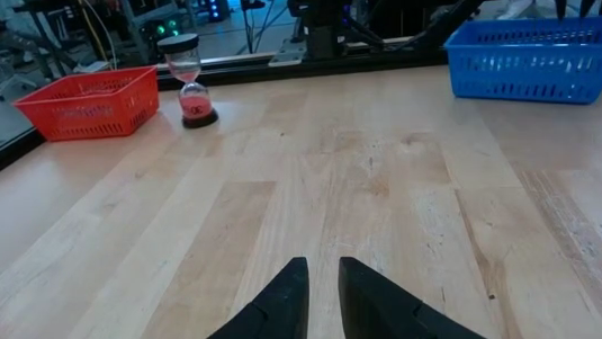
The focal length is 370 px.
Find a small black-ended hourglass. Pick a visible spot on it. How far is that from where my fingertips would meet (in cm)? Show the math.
Where the fingertips would meet: at (320, 269), depth ~ 11.0 cm
Small black-ended hourglass: at (177, 45), depth ~ 39.4 cm
Forward = object depth - fingertip depth = 39.4 - 11.0 = 28.4 cm
Right of the fingertips ~ -12.9 cm
Down from the fingertips ~ -19.3 cm
Total distance = sqrt(forward**2 + right**2 + down**2) = sqrt(28.4**2 + (-12.9)**2 + (-19.3)**2) = 36.7 cm
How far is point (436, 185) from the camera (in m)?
0.276
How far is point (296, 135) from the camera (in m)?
0.383
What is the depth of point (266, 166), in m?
0.341
